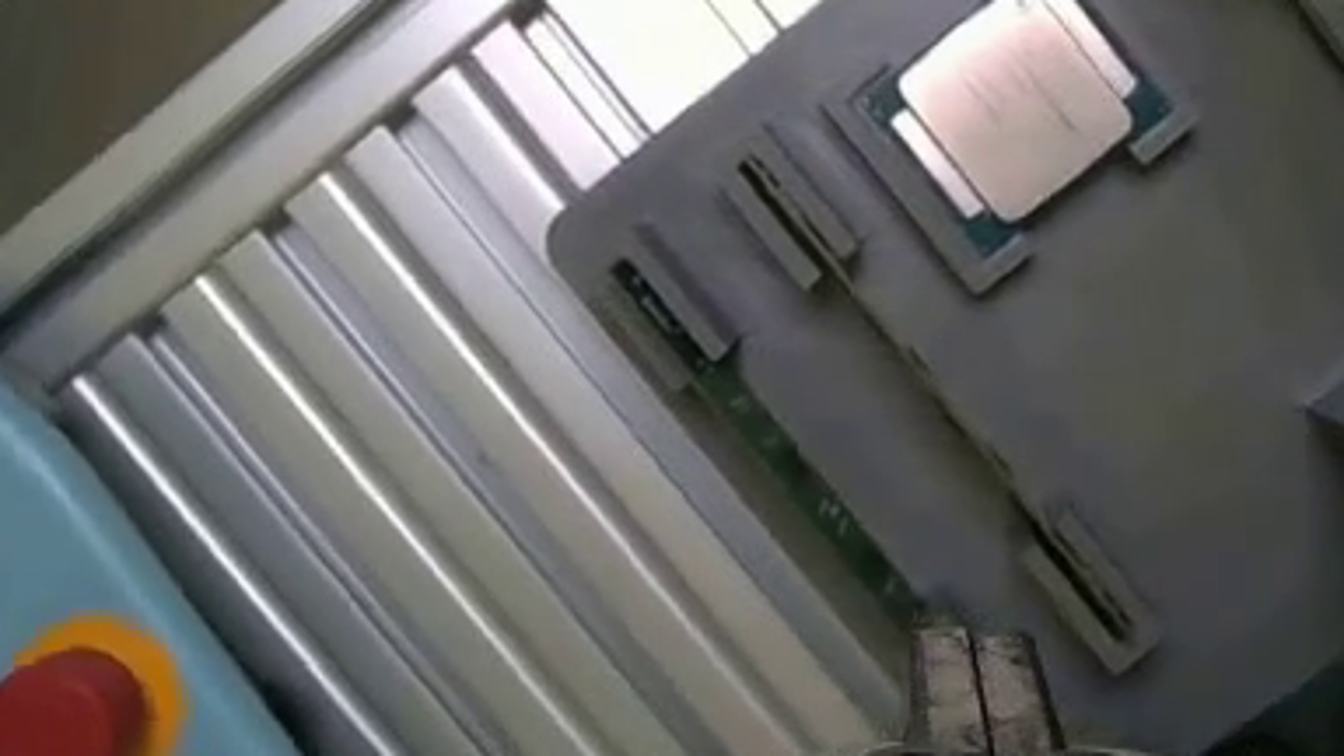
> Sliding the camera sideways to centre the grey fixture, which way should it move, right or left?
right
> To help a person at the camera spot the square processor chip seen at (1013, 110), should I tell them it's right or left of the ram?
right
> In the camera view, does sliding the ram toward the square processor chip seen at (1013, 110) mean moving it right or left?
right
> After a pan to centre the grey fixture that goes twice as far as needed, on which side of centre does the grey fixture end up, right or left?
left
